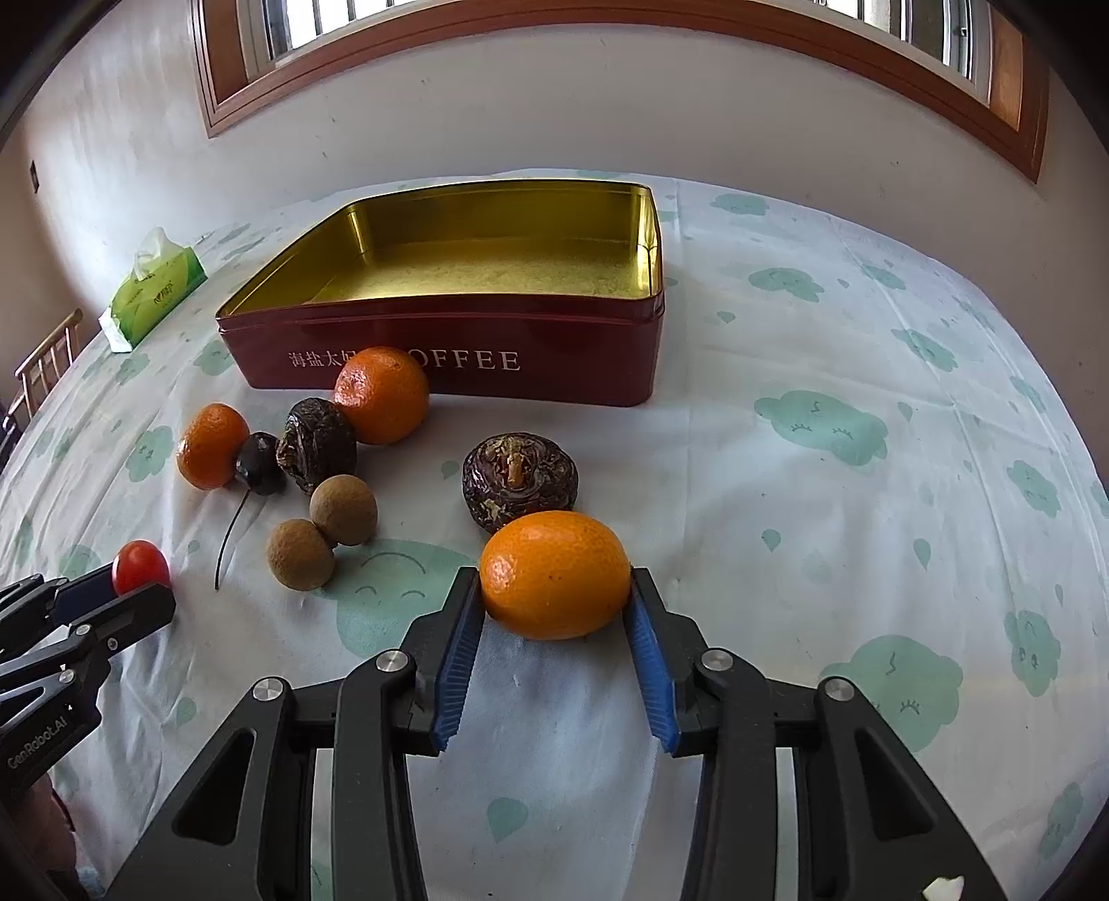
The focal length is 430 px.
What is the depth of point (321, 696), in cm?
6.8
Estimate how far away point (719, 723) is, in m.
0.06
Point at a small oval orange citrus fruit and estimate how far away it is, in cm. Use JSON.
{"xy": [209, 445], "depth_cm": 14.2}
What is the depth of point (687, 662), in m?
0.08
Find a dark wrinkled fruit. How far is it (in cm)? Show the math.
Location: (518, 473)
Edges: (463, 493), (571, 460)
Apparent size = sqrt((571 - 463)^2 + (493 - 460)^2) = 113 px
Physical size ≈ 3.7 cm
Distance from the camera = focal length * physical size / apparent size = 430 * 3.7 / 113 = 14.1 cm
